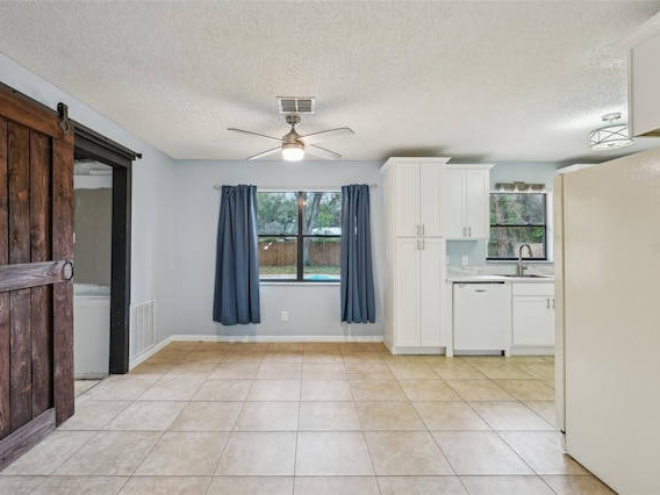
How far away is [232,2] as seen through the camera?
162 cm

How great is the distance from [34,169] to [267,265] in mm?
2878

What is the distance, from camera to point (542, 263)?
4.65 meters

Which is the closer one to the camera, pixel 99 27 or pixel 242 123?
pixel 99 27

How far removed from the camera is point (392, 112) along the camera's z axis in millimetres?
2946

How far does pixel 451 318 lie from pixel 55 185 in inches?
155

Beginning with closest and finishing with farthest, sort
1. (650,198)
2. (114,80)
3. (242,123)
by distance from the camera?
(650,198) → (114,80) → (242,123)

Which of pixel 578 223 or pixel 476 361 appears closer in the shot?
pixel 578 223

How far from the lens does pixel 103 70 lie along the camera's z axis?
2.21m

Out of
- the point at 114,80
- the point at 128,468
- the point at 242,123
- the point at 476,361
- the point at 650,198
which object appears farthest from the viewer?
the point at 476,361

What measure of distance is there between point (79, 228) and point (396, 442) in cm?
359

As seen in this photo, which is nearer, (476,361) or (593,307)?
(593,307)

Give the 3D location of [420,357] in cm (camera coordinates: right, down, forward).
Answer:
(104, 127, 397)

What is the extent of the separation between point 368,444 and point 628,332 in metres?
1.57

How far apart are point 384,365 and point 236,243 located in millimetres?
2332

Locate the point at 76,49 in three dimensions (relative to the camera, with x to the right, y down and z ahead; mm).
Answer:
(-1497, -1167, 1970)

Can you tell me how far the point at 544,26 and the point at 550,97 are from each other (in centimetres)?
104

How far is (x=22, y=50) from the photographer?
198 centimetres

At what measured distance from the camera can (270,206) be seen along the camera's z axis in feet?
15.5

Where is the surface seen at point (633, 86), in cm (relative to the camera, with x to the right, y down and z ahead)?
(151, -80, 174)

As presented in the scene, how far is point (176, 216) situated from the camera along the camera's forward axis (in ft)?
14.8

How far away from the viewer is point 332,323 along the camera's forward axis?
459 cm

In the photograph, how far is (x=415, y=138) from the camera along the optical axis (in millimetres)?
3712
